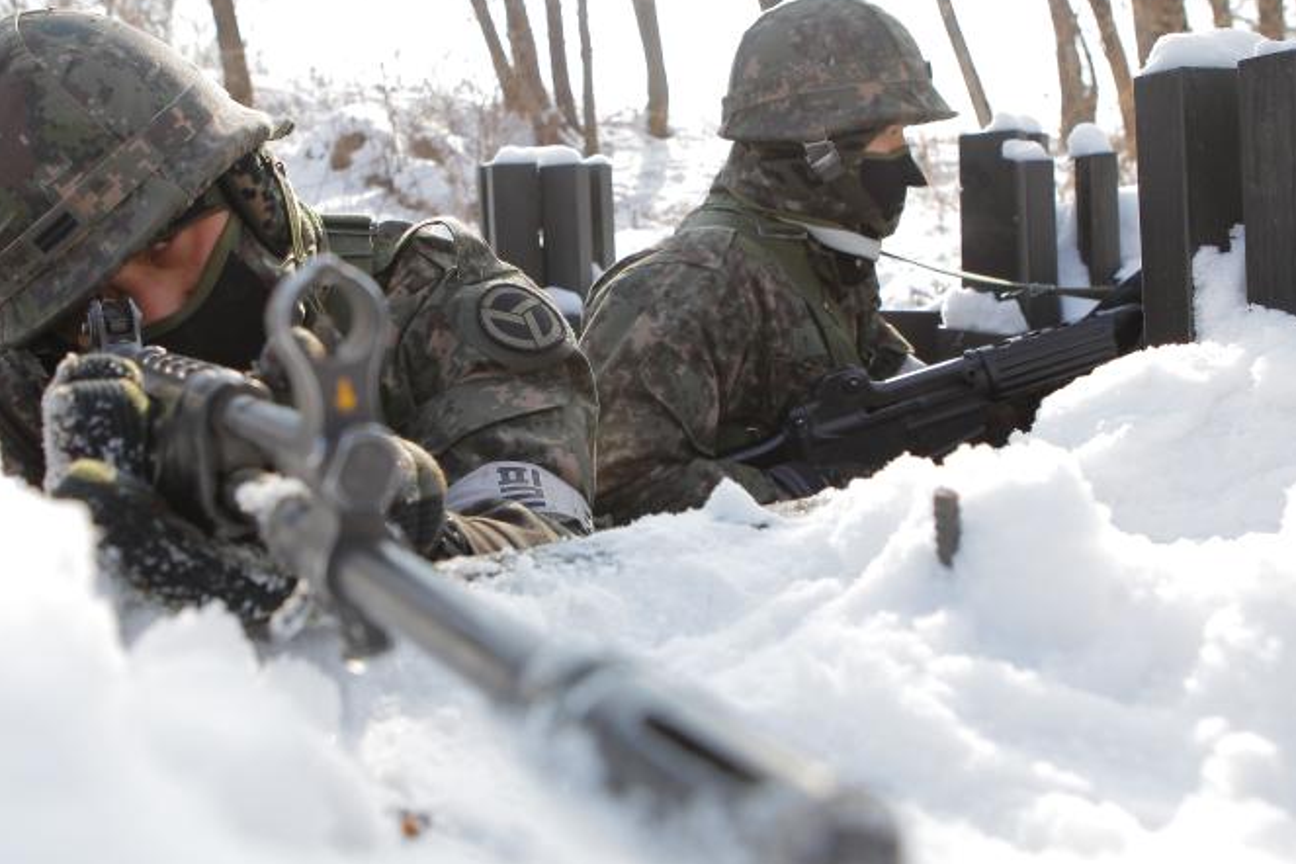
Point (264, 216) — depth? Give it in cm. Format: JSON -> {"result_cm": 173.4}
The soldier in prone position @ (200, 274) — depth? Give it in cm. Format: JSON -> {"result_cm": 168.9}
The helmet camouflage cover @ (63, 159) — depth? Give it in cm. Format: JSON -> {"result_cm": 162.3}
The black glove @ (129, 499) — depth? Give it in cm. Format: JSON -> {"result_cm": 121.5}
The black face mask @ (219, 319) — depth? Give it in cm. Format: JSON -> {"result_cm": 168.9}
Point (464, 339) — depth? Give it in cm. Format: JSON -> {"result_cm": 181.5}
